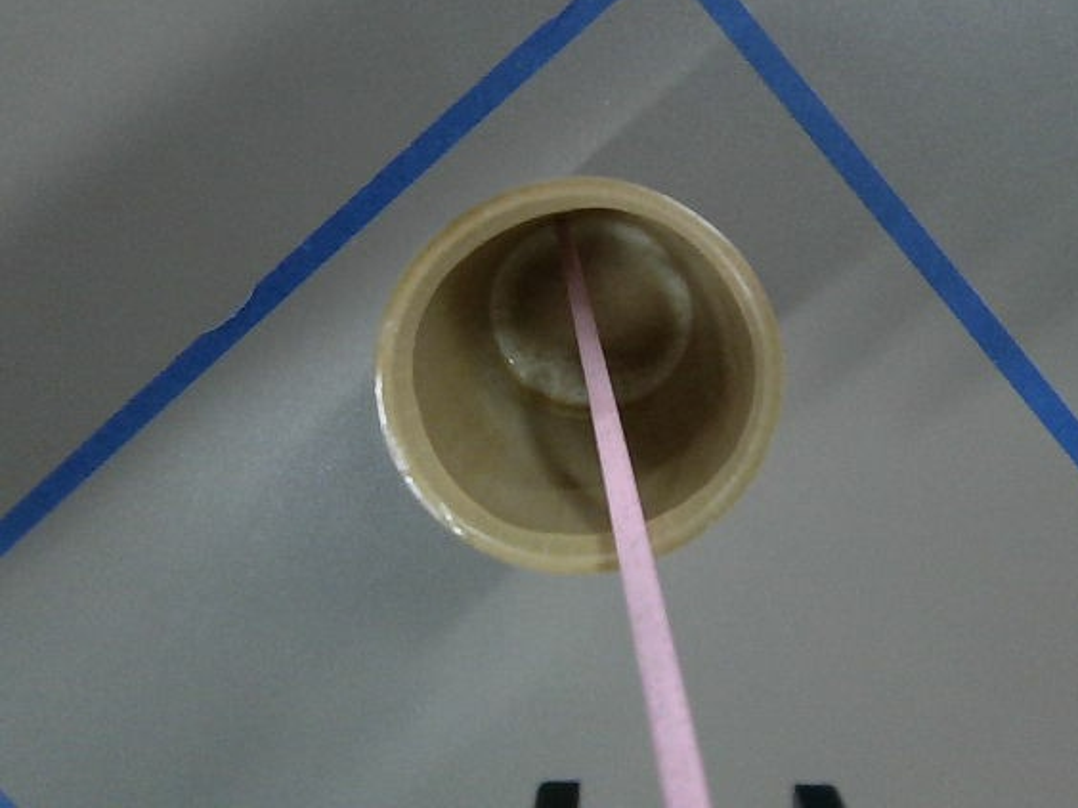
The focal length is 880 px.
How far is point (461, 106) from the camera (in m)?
0.290
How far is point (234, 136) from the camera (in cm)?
29.4
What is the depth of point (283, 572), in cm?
31.8
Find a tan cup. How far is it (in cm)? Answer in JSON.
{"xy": [442, 467], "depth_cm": 18.2}
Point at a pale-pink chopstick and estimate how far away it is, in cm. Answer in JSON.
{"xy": [616, 486], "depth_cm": 18.5}
